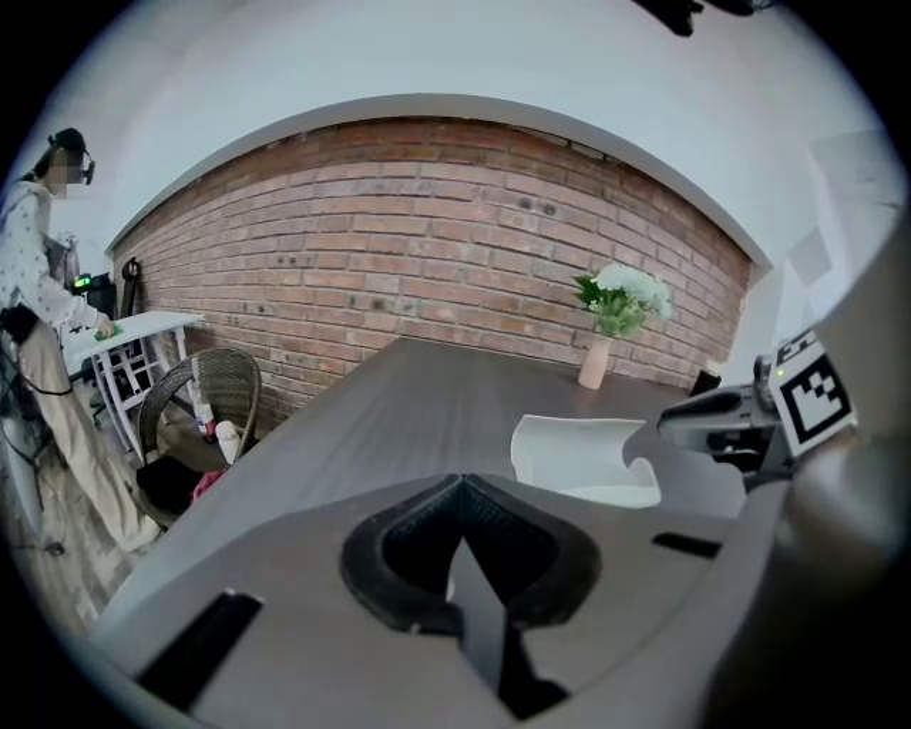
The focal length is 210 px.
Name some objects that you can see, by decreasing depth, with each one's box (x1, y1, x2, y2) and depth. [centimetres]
1. pink vase: [578, 333, 611, 390], 47.3 cm
2. white flower bouquet: [574, 263, 670, 337], 37.1 cm

